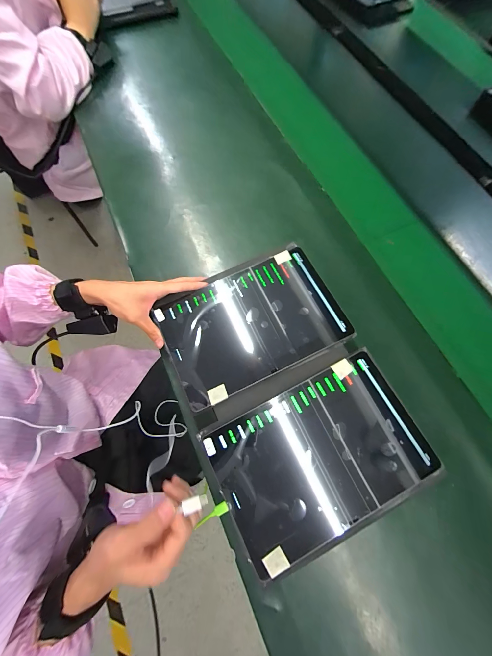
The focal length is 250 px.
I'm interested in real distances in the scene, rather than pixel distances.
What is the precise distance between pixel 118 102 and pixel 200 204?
37.7cm

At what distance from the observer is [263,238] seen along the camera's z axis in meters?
0.471

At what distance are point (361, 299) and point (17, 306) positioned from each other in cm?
50.7

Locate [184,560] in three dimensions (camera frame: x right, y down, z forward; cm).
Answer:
(-21.8, 82.0, 89.6)

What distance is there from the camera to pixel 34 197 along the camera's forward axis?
53.55 inches

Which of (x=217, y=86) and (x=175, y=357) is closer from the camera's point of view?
(x=175, y=357)

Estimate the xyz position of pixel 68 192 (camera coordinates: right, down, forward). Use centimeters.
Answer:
(-61.5, -46.8, 87.8)

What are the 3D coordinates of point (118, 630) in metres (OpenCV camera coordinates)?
(-0.424, 1.009, 0.847)

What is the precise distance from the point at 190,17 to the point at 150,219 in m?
0.680

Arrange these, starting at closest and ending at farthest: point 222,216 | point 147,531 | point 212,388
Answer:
point 147,531
point 212,388
point 222,216

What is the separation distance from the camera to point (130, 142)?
56.7cm

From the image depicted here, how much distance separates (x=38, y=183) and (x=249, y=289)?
1584 mm

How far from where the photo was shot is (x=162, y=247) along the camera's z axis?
1.508 feet

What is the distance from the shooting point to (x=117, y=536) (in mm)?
221

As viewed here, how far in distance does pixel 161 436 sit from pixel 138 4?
105.4 centimetres

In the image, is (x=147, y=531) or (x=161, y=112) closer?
(x=147, y=531)

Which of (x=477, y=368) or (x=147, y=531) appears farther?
(x=477, y=368)

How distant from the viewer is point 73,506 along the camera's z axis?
12.23 inches

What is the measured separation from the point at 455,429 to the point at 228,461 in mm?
313

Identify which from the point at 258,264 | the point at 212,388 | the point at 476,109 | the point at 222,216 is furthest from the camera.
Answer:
the point at 476,109

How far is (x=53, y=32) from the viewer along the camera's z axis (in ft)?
1.743

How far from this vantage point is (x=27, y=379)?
286mm

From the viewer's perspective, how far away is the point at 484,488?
12.57 inches
